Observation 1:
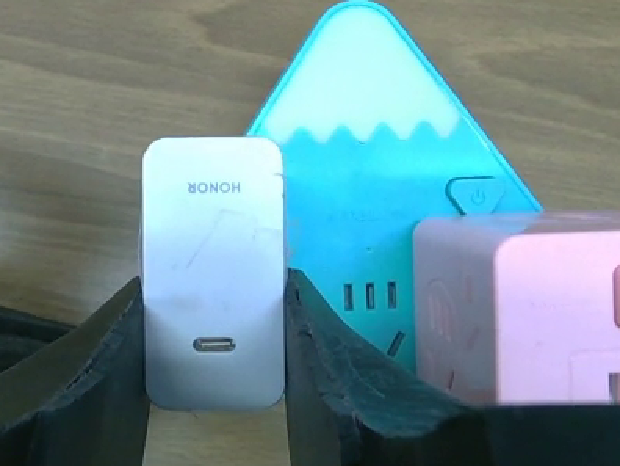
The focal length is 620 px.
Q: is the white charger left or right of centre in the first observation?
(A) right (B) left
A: (B)
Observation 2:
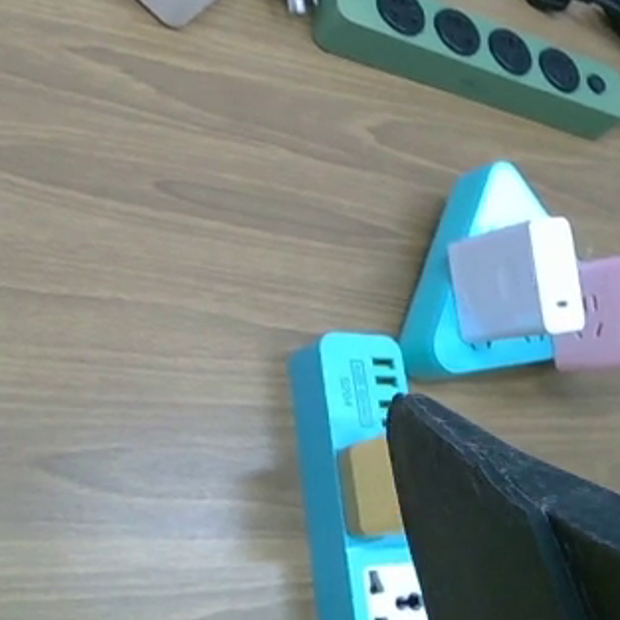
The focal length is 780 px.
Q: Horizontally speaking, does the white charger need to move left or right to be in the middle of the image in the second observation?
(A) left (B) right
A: (A)
